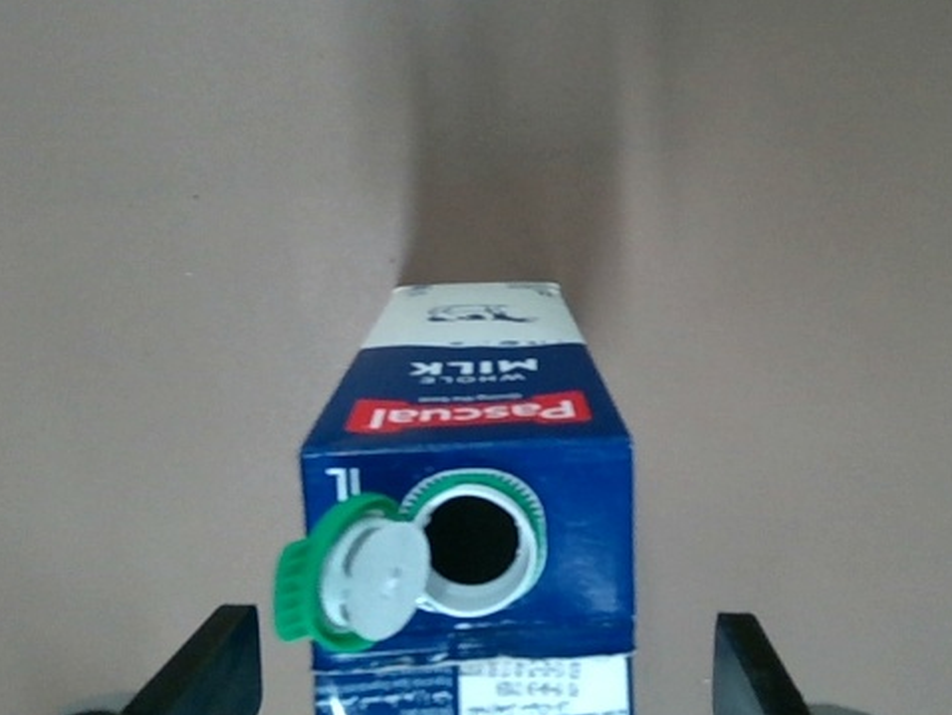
For the tool to point directly at the carton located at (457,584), does it move up or down in the camera picture? Format: JSON
Answer:
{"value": "up"}
how far in front of the tool tip is the carton, along the approach
Answer in inches. Format: JSON
Answer:
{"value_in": 0.4}
State the lateral offset of the carton with respect to the gripper tips. Answer in inches. Format: JSON Count right as positive.
Answer:
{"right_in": -0.3}
